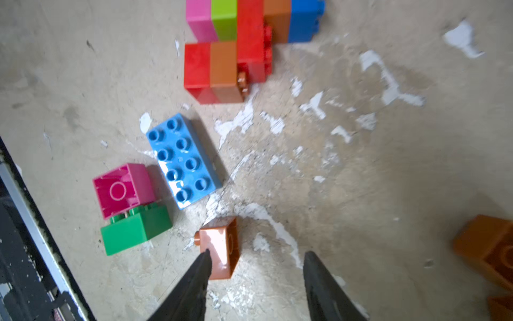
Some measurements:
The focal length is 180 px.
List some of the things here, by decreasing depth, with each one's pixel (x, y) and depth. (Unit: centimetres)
- pink toy block: [122, 189], 14.2 cm
- blue toy block: [190, 176], 13.7 cm
- pink toy block: [198, 12], 13.1 cm
- lime green toy block: [224, 13], 13.0 cm
- red toy block: [197, 67], 12.9 cm
- blue toy block: [305, 15], 12.8 cm
- brown toy block: [224, 75], 12.7 cm
- brown toy block: [277, 13], 12.6 cm
- red toy block: [254, 55], 12.6 cm
- green toy block: [141, 224], 12.6 cm
- brown toy block: [219, 235], 12.0 cm

